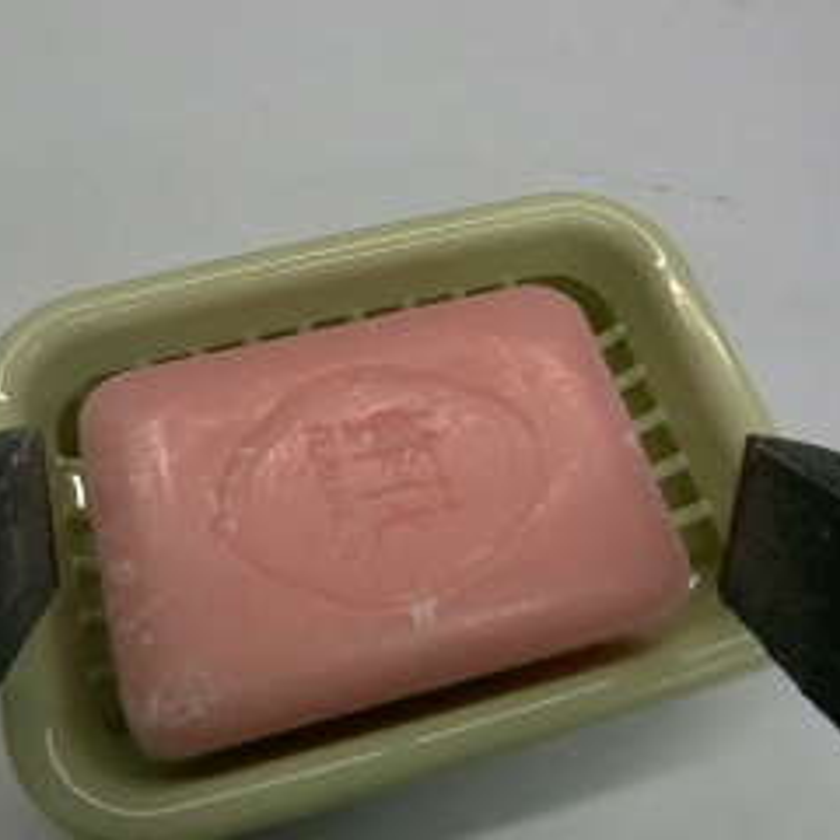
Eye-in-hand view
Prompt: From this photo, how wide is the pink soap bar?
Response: 5.0 centimetres

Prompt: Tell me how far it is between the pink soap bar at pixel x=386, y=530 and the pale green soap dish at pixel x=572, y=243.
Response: 7.0 centimetres

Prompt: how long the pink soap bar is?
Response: 7.4 centimetres

